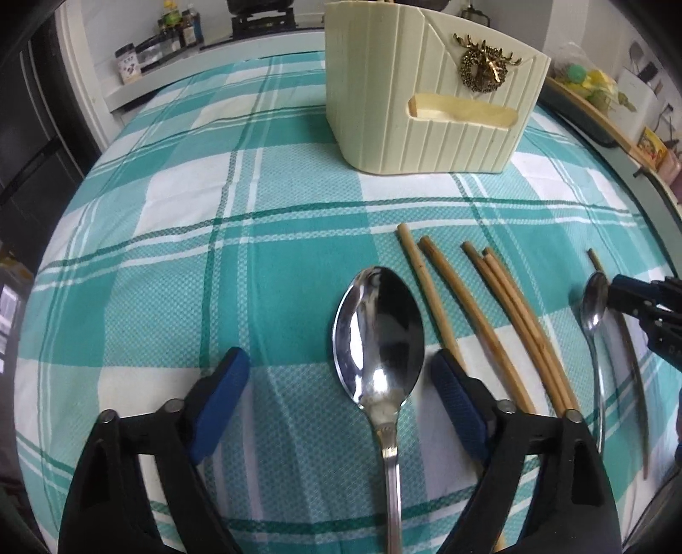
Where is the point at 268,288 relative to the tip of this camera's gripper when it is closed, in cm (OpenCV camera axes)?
(-3.6, -3.2, 0.3)

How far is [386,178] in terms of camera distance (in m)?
0.178

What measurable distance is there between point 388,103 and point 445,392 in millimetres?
156

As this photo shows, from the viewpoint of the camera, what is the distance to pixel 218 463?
8.9 centimetres

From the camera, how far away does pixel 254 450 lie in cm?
9.4

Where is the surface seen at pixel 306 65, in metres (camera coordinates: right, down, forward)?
(-0.058, -0.388, 0.350)

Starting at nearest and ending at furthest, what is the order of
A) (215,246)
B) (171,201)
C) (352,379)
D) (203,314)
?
(352,379), (203,314), (215,246), (171,201)

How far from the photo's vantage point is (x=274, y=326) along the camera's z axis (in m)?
0.123

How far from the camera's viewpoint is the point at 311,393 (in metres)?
0.108

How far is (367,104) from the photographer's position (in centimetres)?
13.4

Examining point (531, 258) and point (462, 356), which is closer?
point (462, 356)

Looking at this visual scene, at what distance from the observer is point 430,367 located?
113 mm

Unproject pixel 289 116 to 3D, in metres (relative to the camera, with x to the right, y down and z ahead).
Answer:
(-0.051, -0.172, 0.231)

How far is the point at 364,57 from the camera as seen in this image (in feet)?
0.352

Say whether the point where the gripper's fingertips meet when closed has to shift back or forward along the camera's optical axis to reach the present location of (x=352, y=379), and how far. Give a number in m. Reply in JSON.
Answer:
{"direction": "back", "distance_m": 0.026}

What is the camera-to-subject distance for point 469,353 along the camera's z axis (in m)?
0.116

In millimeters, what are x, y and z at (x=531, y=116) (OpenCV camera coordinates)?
(335, -289, 295)

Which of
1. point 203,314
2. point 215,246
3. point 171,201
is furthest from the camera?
point 171,201

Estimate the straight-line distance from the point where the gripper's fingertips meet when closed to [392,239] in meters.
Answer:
0.070

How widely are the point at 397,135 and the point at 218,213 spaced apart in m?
0.130

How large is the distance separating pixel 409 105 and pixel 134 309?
0.209 meters

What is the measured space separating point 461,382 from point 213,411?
88 millimetres

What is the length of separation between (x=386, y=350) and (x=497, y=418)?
5.3 centimetres

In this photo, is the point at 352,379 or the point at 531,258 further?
the point at 531,258

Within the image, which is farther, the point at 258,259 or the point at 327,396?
the point at 258,259

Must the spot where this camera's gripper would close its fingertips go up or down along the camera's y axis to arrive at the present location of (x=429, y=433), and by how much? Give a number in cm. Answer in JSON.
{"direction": "down", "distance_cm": 3.2}

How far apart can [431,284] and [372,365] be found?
55mm
